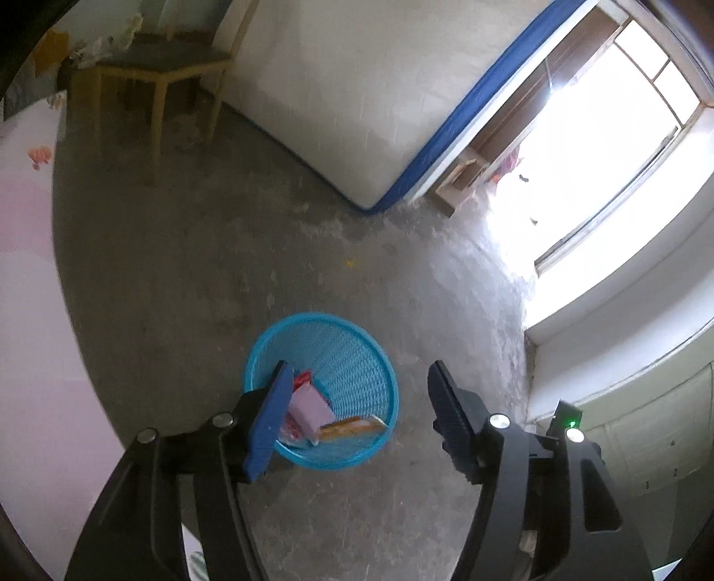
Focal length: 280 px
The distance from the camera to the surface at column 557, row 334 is 1127 millimetres.
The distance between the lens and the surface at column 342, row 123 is 806 millimetres.
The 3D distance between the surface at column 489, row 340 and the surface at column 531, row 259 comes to 1250 millimetres.
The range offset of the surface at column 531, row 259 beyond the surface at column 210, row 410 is 1348 millimetres.
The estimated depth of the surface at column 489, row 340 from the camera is 980 millimetres.
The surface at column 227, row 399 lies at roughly 471 millimetres from the camera.
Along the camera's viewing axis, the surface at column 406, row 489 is 535 millimetres out.
